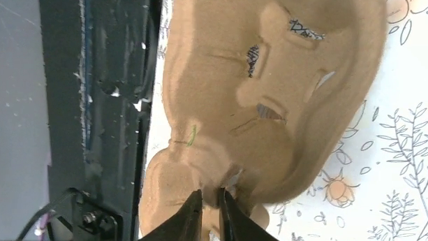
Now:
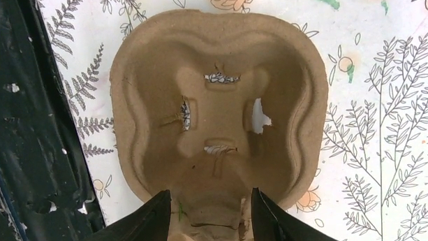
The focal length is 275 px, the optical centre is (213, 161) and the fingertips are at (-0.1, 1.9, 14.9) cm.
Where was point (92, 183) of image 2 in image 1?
[153, 85]
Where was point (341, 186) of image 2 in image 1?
[383, 197]
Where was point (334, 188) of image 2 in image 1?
[375, 195]
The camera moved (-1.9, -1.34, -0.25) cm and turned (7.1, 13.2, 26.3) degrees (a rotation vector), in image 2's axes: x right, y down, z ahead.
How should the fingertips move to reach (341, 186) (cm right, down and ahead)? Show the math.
Match in image 1: (383, 197)
Lens distortion: small
Without the rotation = (383, 197) rotated by (-7.1, -13.2, -26.3) degrees = (313, 167)
Disparity in x = 313 - 341 = -28 px
Pixels from centre = 313 - 213 = 100 px
Depth = (focal length * move right - pixels from centre * move ahead) / disparity = (275 * (-1.9) - 100 * (-0.25)) / (-28) = (-522.5 - (-25)) / (-28) = -497.5 / (-28) = 17.8 cm
Right of the camera = (x - centre x) * depth / focal length = (341 - 213) * 17.8 / 275 = 8.3 cm
Down from the camera = (y - centre y) * depth / focal length = (186 - 161) * 17.8 / 275 = 1.6 cm
Offset = (right, down, depth) - fingertips = (8.3, 1.6, 17.8) - (-0.1, 1.9, 14.9) = (8.4, -0.3, 2.9) cm
Between the fingers? no
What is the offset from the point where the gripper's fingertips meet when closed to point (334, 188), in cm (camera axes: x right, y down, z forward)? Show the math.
Match in image 1: (375, 195)
Lens distortion: small
Without the rotation = (375, 195) rotated by (-7.1, -13.2, -26.3) degrees = (307, 168)
Disparity in x = 307 - 334 = -27 px
Pixels from centre = 307 - 213 = 94 px
Depth = (focal length * move right - pixels from centre * move ahead) / disparity = (275 * (-1.9) - 94 * (-0.25)) / (-27) = (-522.5 - (-23.5)) / (-27) = -499 / (-27) = 18.5 cm
Right of the camera = (x - centre x) * depth / focal length = (334 - 213) * 18.5 / 275 = 8.1 cm
Down from the camera = (y - centre y) * depth / focal length = (188 - 161) * 18.5 / 275 = 1.8 cm
Offset = (right, down, depth) - fingertips = (8.1, 1.8, 18.5) - (-0.1, 1.9, 14.9) = (8.2, -0.1, 3.6) cm
Between the fingers? no
